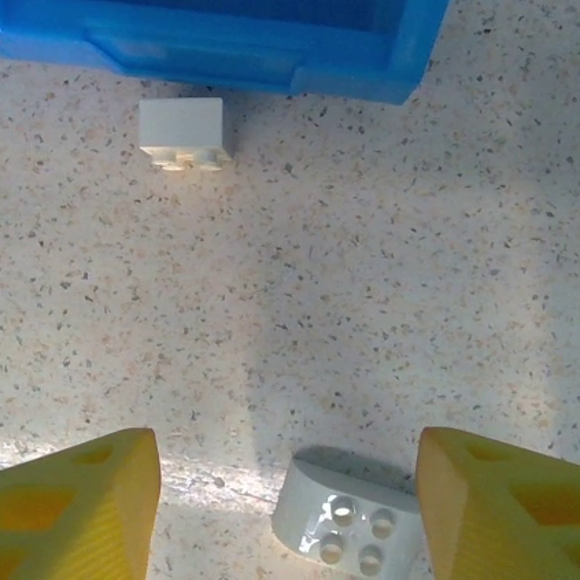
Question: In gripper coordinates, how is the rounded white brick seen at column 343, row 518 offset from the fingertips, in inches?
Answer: You'd move 0.9 in right, 4.6 in down and 3.1 in forward.

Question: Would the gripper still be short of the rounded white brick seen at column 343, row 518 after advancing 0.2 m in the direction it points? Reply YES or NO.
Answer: NO

